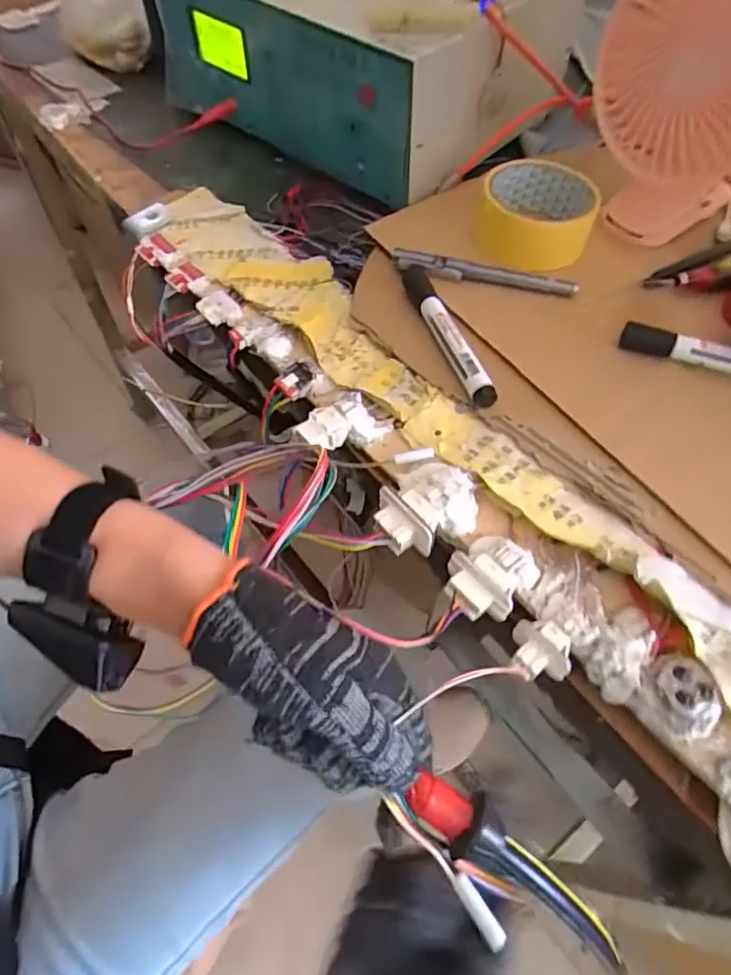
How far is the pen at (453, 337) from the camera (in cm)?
40.8
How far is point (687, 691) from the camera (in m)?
0.272
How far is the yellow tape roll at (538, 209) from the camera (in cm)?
47.0
